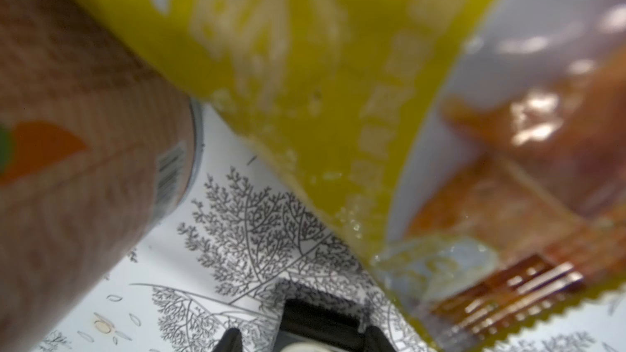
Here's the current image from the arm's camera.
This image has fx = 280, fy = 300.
> Identify whether the brown can at pixel (4, 193) is left or right of the gripper in the image.
Left, that's it.
> How far away does the brown can at pixel (4, 193) sit from the point where this was shot? Round it.
It's about 3 cm away.
> Teleop question: on the wrist feed, do I drive up or down to aim at the brown can at pixel (4, 193)?
Up from the camera's view.
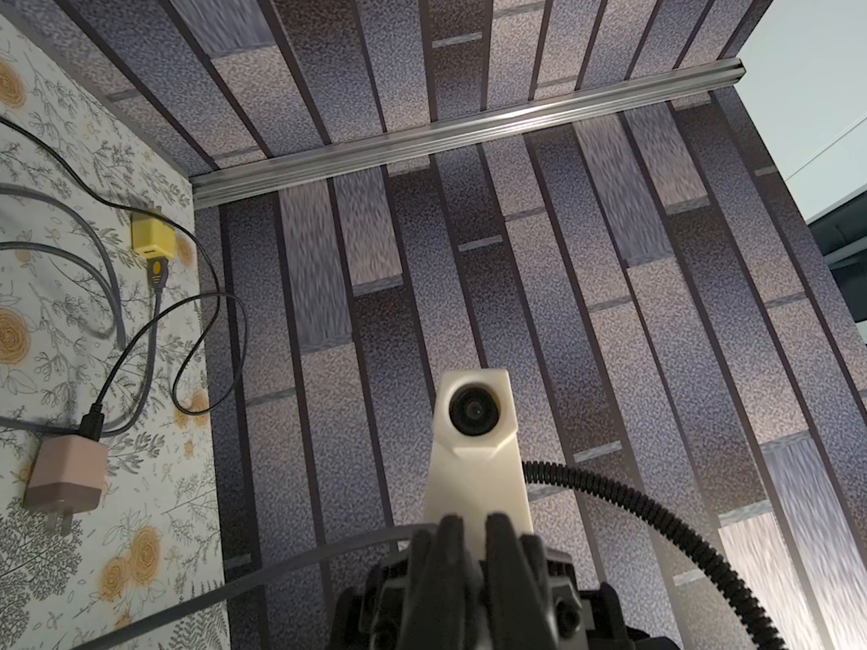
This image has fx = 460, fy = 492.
> Identify whether the pink charger at pixel (63, 473) is left or right of the gripper in the image.
Left, that's it.
> How far away does the pink charger at pixel (63, 473) sit from the point where this was shot? Round it.
It's about 33 cm away.
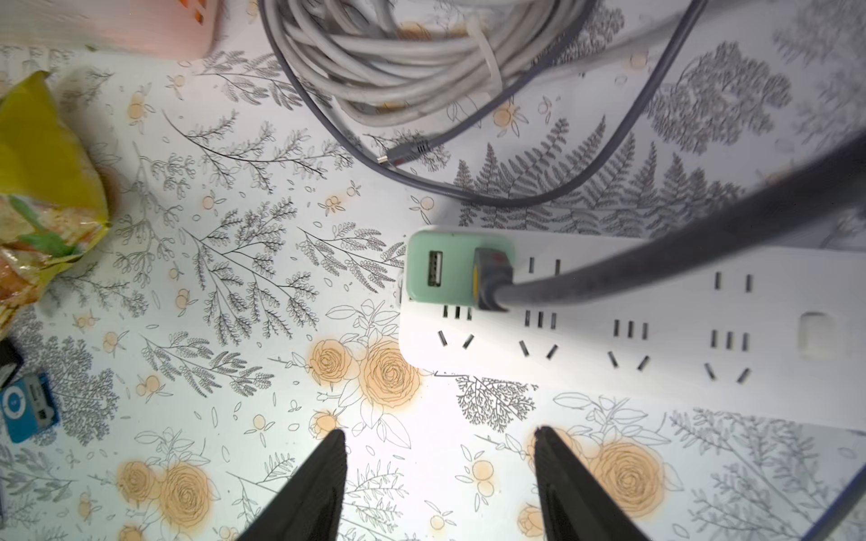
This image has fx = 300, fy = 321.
> Identify whether the loose small plug at pixel (402, 154) is left or right of the gripper in the image.
Left, that's it.
> How far away does the green charger at pixel (449, 271) sit from the point where this was shot? Round it.
It's about 15 cm away.
